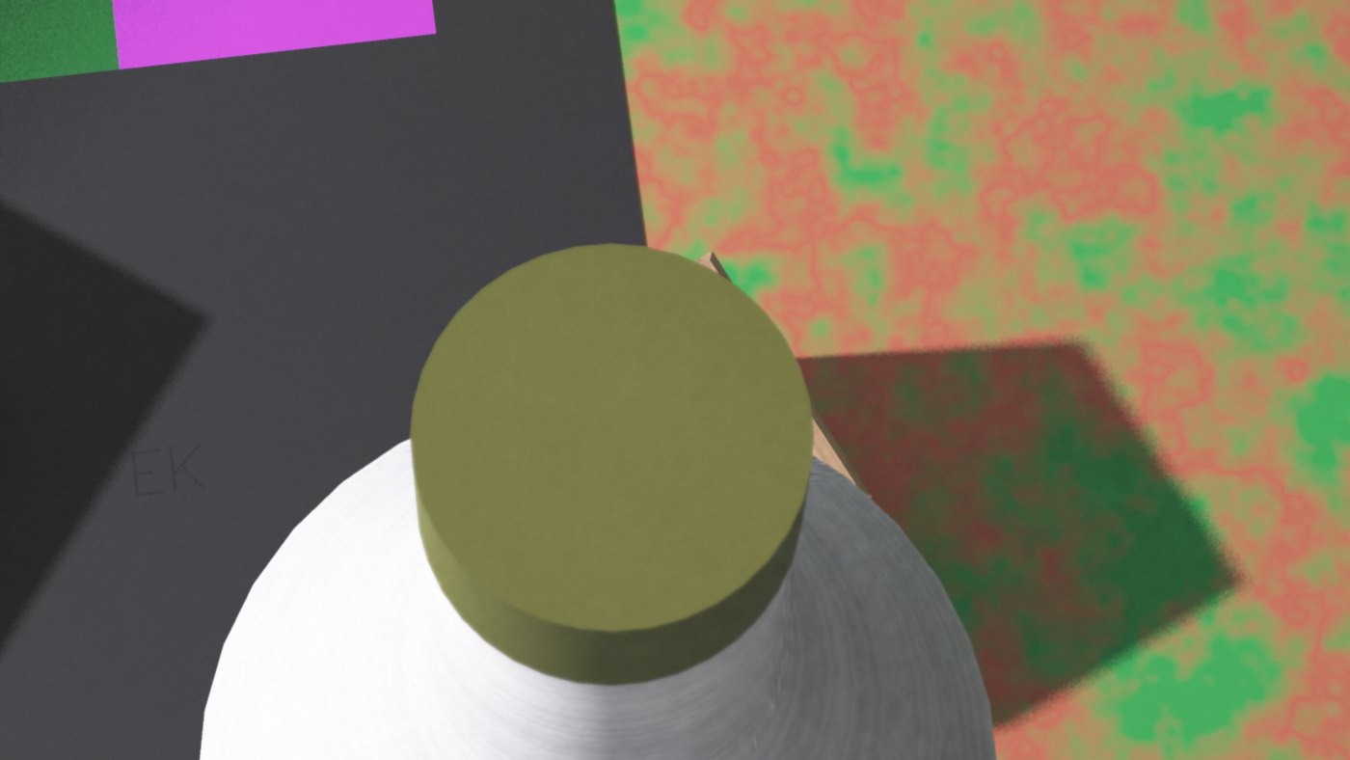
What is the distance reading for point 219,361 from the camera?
0.709m

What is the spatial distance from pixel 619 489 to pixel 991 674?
12.28 inches

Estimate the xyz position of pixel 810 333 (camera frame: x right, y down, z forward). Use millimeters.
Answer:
(18, -6, 712)

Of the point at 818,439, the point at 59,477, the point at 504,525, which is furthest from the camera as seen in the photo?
the point at 59,477

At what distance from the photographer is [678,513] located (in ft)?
1.286

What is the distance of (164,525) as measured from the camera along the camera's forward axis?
0.702m

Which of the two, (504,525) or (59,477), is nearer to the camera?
(504,525)

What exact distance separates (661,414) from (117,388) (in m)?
0.322

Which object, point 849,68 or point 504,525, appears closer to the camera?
point 504,525

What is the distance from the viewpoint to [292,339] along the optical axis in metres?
0.710

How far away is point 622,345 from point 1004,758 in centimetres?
30.8

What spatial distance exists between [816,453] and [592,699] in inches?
9.65

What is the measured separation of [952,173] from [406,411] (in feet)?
0.266

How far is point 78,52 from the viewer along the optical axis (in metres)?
0.721

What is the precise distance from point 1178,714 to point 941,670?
208 mm

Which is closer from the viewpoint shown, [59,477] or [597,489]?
[597,489]

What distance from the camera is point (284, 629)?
0.490 meters

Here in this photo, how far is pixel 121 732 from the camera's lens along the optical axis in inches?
27.32

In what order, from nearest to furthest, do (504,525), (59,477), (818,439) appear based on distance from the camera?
(504,525), (818,439), (59,477)

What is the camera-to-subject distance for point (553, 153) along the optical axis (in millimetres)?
719

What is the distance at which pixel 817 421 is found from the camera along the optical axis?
65.8 cm

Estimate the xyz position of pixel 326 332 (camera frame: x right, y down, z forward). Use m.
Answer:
(-0.047, -0.006, 0.711)

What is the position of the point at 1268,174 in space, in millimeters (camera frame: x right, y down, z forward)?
(81, -28, 721)
